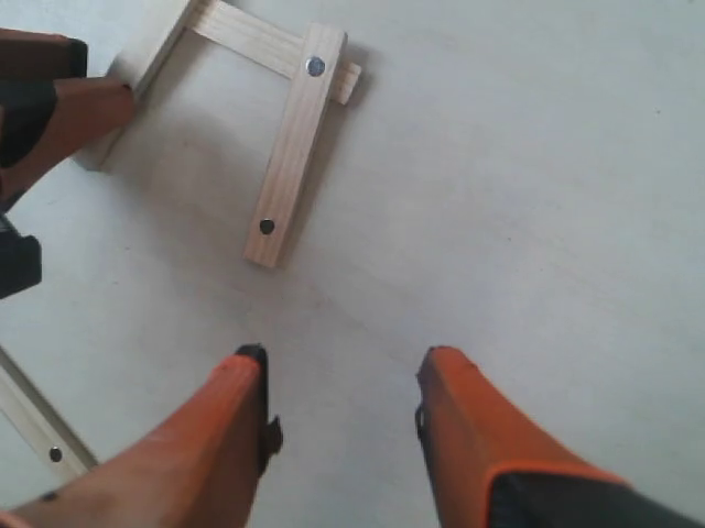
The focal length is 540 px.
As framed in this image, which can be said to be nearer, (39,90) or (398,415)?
(39,90)

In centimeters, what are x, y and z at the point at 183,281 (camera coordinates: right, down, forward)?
(-8.2, 1.9, 26.7)

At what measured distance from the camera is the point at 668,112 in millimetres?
222

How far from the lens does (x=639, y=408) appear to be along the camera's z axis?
228mm

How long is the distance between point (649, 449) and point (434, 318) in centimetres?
10.2

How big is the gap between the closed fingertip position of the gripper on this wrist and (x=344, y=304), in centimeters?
13.2

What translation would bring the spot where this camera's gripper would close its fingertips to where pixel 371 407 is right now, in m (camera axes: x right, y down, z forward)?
(0.010, 0.045, 0.131)

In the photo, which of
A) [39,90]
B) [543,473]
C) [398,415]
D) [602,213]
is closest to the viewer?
[543,473]

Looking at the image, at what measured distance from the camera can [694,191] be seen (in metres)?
0.221

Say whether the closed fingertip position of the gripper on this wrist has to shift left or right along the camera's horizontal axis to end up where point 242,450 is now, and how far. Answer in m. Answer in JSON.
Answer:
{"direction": "left", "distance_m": 0.018}

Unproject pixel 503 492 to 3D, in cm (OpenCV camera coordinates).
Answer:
(1.9, 3.1, 6.8)

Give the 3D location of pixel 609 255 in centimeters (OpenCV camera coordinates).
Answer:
(10.8, 0.6, 22.8)

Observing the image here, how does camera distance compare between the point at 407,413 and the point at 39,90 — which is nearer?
the point at 39,90

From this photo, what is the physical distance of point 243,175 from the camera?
0.851 ft

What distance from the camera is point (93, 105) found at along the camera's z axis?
0.220 m

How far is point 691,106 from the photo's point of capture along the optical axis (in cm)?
22.0

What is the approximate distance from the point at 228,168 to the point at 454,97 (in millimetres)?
110

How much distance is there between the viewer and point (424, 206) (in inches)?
9.56

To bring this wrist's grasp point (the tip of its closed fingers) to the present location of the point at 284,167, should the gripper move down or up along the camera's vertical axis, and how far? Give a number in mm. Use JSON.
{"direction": "up", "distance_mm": 66}

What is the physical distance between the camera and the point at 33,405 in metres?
0.279

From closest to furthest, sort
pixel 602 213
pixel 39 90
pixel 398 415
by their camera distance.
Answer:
pixel 39 90
pixel 602 213
pixel 398 415

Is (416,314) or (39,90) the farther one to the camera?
(416,314)

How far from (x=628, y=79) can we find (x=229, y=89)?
0.573 feet

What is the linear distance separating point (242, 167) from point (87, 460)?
6.64 inches

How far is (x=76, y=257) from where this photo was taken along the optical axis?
278 mm

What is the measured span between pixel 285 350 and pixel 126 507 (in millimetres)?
199

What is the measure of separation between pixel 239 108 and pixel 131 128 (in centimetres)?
5.7
